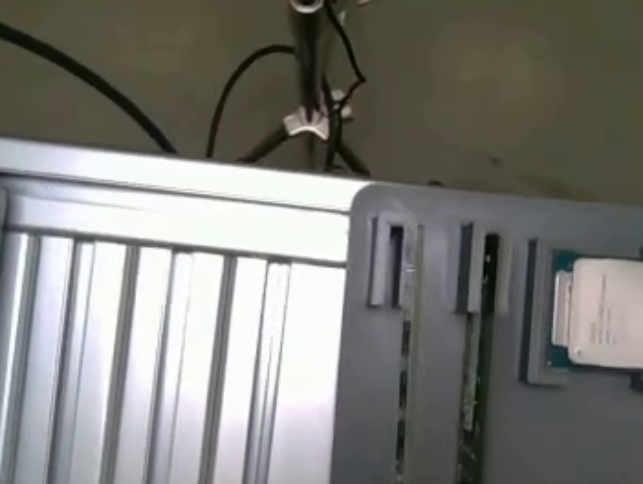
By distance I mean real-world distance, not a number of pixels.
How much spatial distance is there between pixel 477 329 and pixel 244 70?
96.0cm

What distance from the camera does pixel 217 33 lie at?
3.878ft

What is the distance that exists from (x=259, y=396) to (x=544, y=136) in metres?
0.986

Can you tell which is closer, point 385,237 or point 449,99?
point 385,237

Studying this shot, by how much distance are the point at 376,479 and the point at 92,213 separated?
0.517 feet

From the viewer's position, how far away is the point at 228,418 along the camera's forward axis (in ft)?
0.952

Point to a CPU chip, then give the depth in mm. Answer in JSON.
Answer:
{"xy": [610, 314], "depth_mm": 278}

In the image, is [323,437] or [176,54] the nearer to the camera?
[323,437]

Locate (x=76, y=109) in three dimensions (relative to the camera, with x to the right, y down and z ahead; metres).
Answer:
(-0.385, -0.206, 1.163)

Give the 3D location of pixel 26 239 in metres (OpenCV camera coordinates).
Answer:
(-0.119, -0.001, 0.295)

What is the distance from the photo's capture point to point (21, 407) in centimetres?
28.8

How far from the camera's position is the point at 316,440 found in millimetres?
289

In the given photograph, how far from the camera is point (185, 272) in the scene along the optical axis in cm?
29.8

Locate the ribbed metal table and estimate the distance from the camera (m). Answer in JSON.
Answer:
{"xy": [156, 450], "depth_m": 0.288}

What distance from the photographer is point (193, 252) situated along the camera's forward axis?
0.298m

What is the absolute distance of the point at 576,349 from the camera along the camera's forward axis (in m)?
0.277

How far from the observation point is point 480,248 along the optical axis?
0.272m

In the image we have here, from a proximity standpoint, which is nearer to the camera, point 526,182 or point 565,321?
point 565,321

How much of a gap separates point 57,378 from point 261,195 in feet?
0.365

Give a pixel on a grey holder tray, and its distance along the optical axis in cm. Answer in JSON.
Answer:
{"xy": [563, 470], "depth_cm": 28.4}
